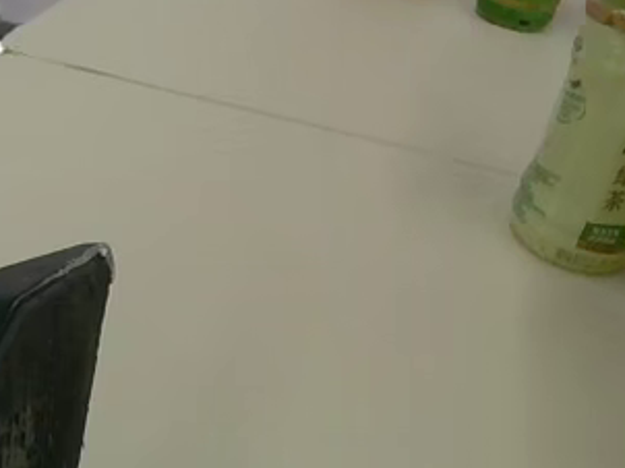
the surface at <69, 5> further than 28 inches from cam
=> No.
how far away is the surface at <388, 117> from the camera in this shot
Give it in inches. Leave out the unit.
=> 18.2
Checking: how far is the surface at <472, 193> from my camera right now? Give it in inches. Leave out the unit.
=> 16.1
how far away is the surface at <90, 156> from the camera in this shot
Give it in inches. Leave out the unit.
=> 15.1
